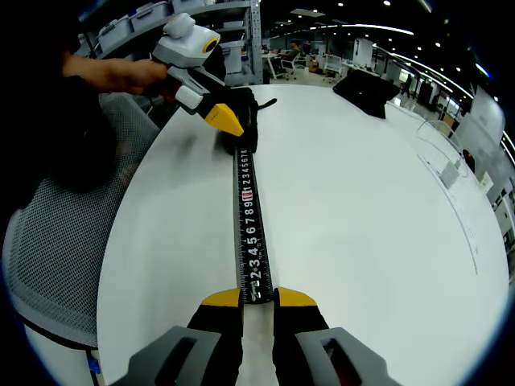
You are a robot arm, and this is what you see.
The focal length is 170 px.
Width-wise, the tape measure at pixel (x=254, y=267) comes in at 0.02 metres.
